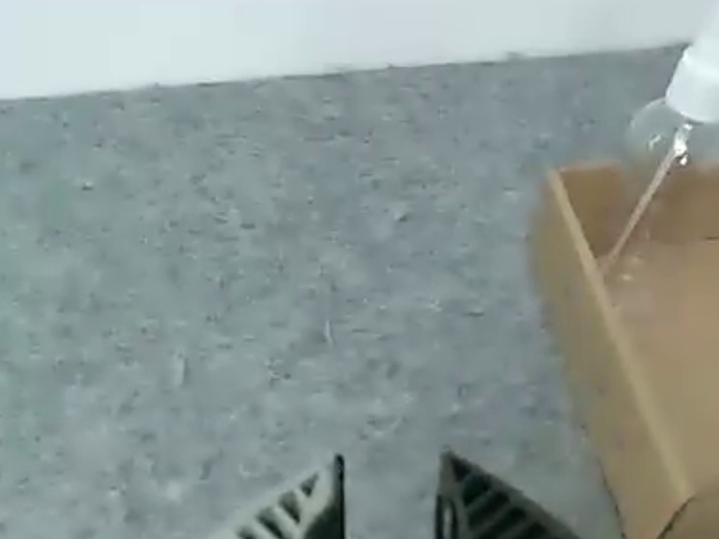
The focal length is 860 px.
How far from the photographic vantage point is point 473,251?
332mm

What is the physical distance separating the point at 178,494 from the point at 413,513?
7.5 centimetres

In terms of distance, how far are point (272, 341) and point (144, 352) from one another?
44 millimetres

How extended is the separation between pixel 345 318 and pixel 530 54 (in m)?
0.194

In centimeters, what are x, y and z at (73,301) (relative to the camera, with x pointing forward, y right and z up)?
(32.1, -10.2, -1.2)

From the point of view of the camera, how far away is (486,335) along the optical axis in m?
0.308

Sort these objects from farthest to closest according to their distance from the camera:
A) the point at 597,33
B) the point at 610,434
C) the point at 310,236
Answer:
1. the point at 597,33
2. the point at 310,236
3. the point at 610,434

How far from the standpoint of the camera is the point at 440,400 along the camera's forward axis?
0.292 m

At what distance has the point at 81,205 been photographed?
349 mm

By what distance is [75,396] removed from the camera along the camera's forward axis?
29.7 cm

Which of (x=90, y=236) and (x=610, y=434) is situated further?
(x=90, y=236)

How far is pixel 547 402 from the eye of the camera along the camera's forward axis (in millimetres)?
291

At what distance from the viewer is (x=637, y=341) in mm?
307

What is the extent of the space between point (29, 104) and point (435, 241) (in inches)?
7.33

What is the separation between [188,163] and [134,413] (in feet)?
0.378

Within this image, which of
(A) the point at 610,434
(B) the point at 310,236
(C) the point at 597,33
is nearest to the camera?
(A) the point at 610,434

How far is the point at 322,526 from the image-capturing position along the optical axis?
0.111 m

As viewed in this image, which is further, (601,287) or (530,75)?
(530,75)

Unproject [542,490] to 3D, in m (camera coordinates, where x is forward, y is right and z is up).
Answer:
(0.272, 0.059, -0.072)

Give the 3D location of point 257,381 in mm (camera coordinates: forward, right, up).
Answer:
(299, -35, -39)

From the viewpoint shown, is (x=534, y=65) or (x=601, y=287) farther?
(x=534, y=65)

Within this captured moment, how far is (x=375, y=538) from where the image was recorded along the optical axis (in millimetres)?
264

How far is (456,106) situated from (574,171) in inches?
3.61
